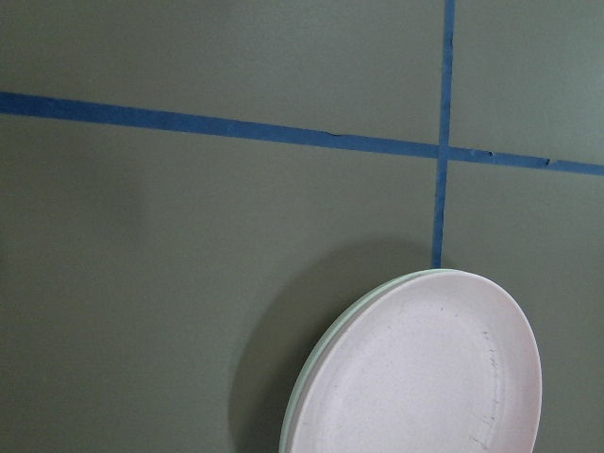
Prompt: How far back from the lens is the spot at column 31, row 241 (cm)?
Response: 21.3 cm

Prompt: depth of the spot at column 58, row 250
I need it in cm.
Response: 21.9 cm

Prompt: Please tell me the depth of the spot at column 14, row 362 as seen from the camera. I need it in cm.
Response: 21.4 cm

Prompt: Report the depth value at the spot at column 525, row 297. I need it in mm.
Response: 385 mm

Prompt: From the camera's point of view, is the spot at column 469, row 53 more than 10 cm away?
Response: Yes

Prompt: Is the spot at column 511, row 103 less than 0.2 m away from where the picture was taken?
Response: No

